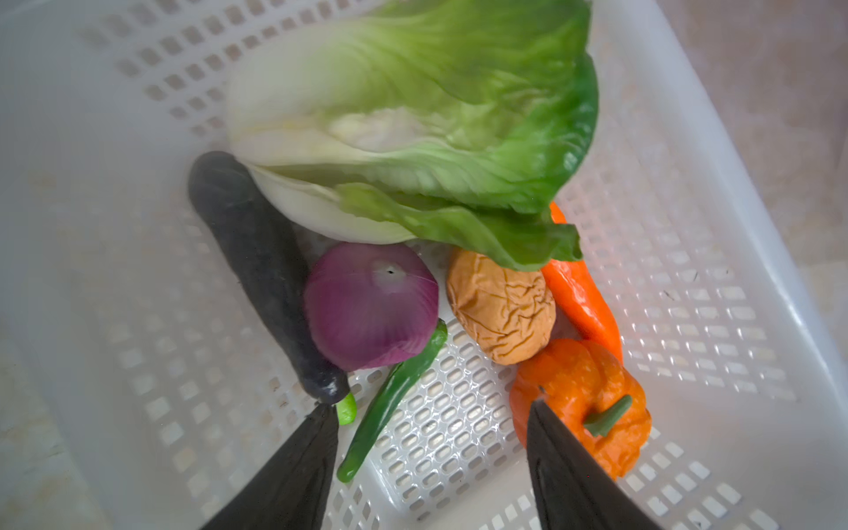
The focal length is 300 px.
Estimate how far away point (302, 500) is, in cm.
7.3
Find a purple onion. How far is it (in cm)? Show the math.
Location: (372, 288)
Endpoints: (305, 307), (437, 307)
Apparent span = 437 − 305 = 132 px
Actual span ≈ 7.1 cm
Depth = focal length × actual span ÷ apparent span = 300 × 7.1 ÷ 132 = 16.1 cm
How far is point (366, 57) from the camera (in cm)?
12.0
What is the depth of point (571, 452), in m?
0.071
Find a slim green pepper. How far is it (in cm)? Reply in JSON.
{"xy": [378, 418], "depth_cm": 18.8}
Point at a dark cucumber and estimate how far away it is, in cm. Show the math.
Location: (251, 230)
Endpoints: (205, 153), (348, 391)
Apparent span = √((348 − 205)² + (391 − 153)²) = 278 px
Actual span ≈ 15.1 cm
Depth = focal length × actual span ÷ apparent span = 300 × 15.1 ÷ 278 = 16.3 cm
